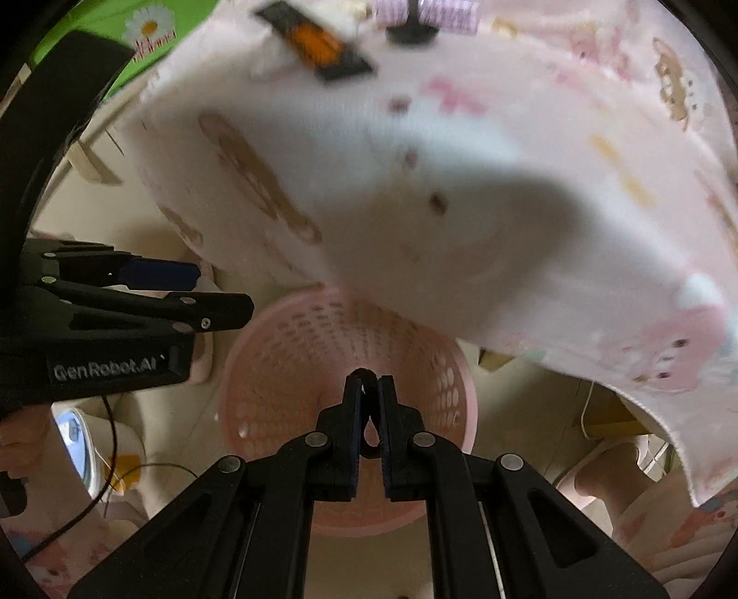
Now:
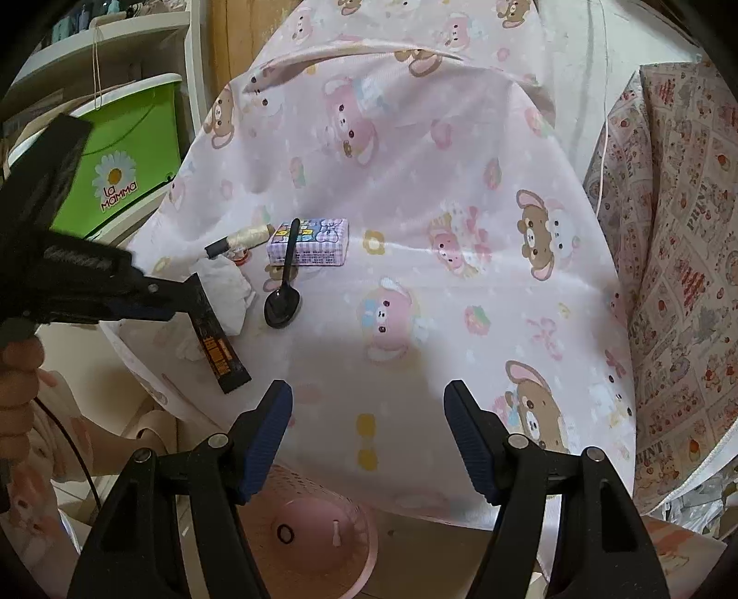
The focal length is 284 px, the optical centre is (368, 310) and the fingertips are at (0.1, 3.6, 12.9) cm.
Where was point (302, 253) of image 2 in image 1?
[426, 9]
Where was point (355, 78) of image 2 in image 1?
out of view
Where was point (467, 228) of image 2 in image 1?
[612, 46]
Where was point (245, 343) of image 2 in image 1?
[360, 47]
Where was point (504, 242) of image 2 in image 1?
[644, 77]
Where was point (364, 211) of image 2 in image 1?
out of view
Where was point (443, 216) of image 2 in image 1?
[587, 24]
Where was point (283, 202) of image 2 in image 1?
out of view
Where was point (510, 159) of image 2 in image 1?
out of view
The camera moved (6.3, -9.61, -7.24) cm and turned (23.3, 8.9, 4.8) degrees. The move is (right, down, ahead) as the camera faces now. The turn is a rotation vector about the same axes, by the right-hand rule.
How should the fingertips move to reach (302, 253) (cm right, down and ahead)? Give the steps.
In image 1: (426, 9)
Lens distortion: too large to triangulate
Estimated depth ≈ 25.6 cm
Right of the camera ≈ -6.2 cm
Down from the camera ≈ -5.3 cm
Offset = (right, down, depth) - fingertips = (-6.2, -5.3, 25.6) - (0.1, 3.6, 12.9) = (-6.3, -8.9, 12.7) cm
Between the fingers? no
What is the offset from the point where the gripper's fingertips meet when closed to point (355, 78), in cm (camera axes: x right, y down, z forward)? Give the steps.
In image 1: out of view, so can't triangulate
Estimated depth ≈ 18.7 cm
Right of the camera ≈ -1.1 cm
Down from the camera ≈ -20.4 cm
Offset = (right, down, depth) - fingertips = (-1.1, -20.4, 18.7) - (0.1, 3.6, 12.9) = (-1.2, -24.0, 5.8) cm
Between the fingers? no
